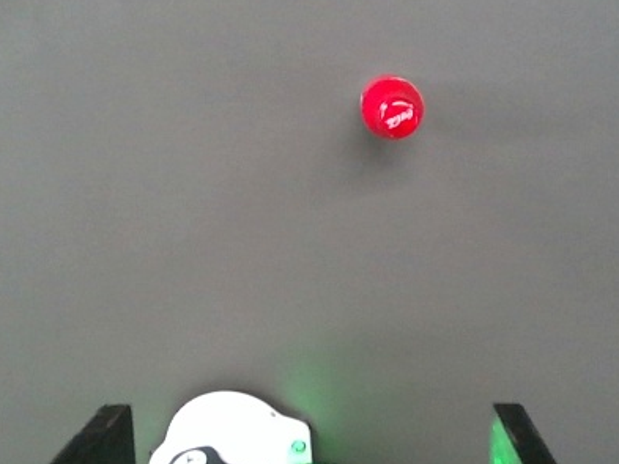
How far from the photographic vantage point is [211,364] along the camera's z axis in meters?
0.688

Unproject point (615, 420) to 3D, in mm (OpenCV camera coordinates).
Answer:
(353, 218, 686)

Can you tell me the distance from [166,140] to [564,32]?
1.353 ft

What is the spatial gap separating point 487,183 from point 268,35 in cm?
26.7

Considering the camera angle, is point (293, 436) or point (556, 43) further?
point (293, 436)

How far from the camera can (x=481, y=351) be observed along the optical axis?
2.195ft

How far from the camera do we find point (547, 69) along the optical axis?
0.585m

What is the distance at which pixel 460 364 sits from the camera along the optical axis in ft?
2.212

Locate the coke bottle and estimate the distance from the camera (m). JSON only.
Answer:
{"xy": [391, 109], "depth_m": 0.436}

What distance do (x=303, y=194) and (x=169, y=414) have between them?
0.300m

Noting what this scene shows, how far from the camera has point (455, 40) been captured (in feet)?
1.910

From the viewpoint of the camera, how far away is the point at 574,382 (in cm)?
67.5

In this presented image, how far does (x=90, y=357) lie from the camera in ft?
2.271

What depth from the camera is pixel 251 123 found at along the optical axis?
0.614 metres

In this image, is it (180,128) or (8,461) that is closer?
(180,128)

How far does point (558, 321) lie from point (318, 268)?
270 millimetres

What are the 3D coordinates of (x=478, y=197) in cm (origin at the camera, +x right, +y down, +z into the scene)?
(17.6, -3.6, 62.3)

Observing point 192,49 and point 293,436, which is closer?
point 192,49
